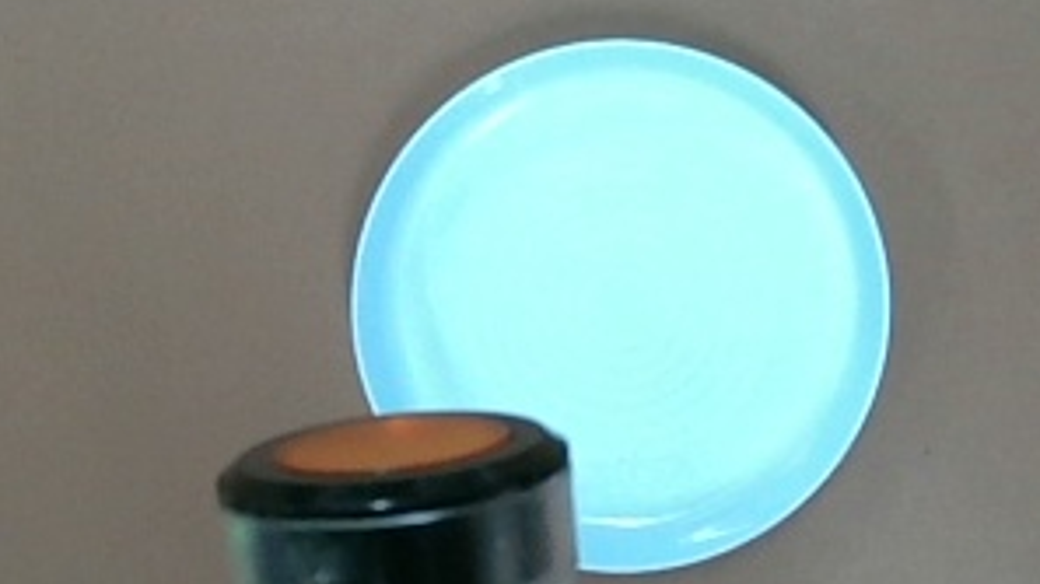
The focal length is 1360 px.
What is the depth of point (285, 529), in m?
0.129
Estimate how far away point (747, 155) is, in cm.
47.1
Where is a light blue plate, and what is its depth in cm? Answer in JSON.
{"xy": [621, 246], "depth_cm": 48.1}
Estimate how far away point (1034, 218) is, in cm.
47.3
